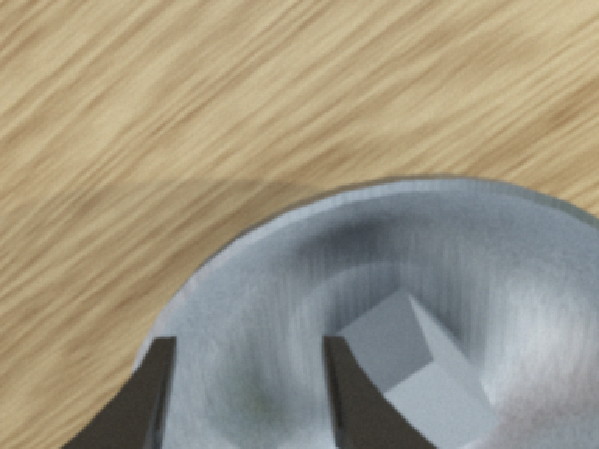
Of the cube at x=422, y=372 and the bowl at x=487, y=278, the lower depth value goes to the cube.
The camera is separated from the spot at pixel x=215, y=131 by eighteen centimetres.
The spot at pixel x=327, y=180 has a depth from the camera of twenty centimetres.
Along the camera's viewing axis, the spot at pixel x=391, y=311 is twenty-one centimetres out.
